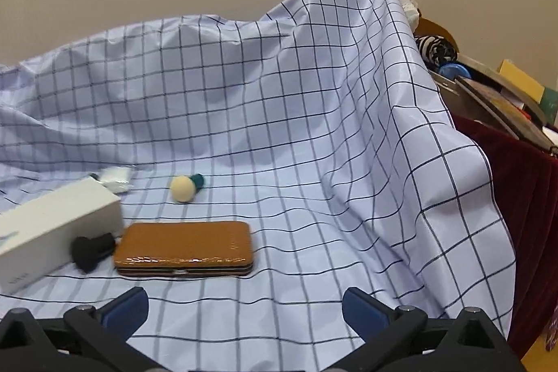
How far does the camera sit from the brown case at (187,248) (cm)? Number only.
31.9

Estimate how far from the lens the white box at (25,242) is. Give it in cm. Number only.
25.7

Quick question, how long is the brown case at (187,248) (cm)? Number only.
15.1

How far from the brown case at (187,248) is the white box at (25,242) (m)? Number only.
0.182

